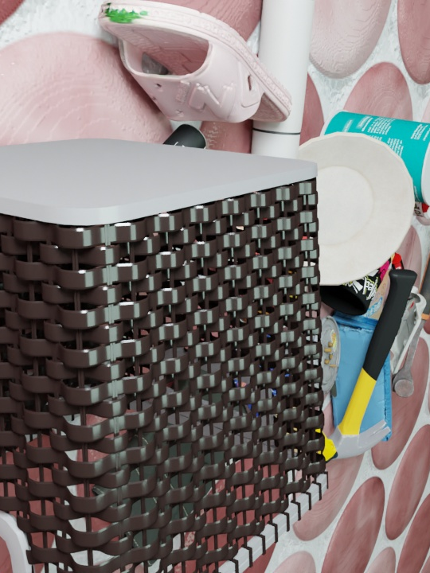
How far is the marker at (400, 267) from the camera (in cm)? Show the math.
Opposite edges: (395, 253), (408, 299)
True size parallel to the image plane: about 8.2 cm
Size in the image = sqrt((408 - 395)^2 + (299 - 253)^2) = 48 px
Focal length: about 730 px
Distance = focal length * true size / size in the image = 730 * 8.2 / 48 = 124.7 cm
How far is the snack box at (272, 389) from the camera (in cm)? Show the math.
Opposite edges: (284, 326), (283, 449)
True size parallel to the image plane: about 15.2 cm
Size in the image = sqrt((284 - 283)^2 + (449 - 326)^2) = 123 px
Distance = focal length * true size / size in the image = 730 * 15.2 / 123 = 90.2 cm
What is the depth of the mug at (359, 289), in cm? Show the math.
Opposite edges: (322, 301), (403, 265)
True size parallel to the image plane: about 12.3 cm
Size in the image = sqrt((403 - 322)^2 + (301 - 265)^2) = 89 px
Distance = focal length * true size / size in the image = 730 * 12.3 / 89 = 100.9 cm
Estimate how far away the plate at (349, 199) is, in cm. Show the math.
Opposite edges: (355, 133), (355, 280)
True size parallel to the image plane: about 17.4 cm
Size in the image = 280 - 133 = 147 px
Distance = focal length * true size / size in the image = 730 * 17.4 / 147 = 86.4 cm
